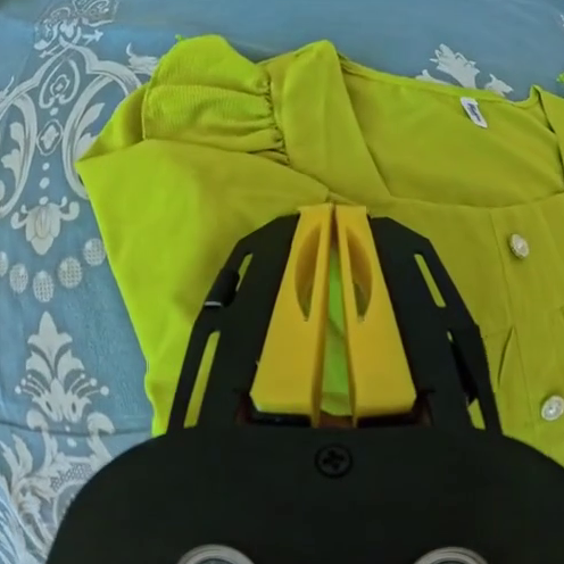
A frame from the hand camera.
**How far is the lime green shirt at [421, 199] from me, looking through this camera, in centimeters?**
That's 23.5 cm.

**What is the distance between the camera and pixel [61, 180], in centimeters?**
Close to 23.1 cm.

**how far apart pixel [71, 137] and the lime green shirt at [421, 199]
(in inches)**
Estimated: 12.3 in.

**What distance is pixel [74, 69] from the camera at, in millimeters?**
Approximately 246 mm.

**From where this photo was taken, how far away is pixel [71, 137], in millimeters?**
Approximately 237 mm.

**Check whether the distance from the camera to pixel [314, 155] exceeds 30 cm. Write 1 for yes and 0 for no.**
0

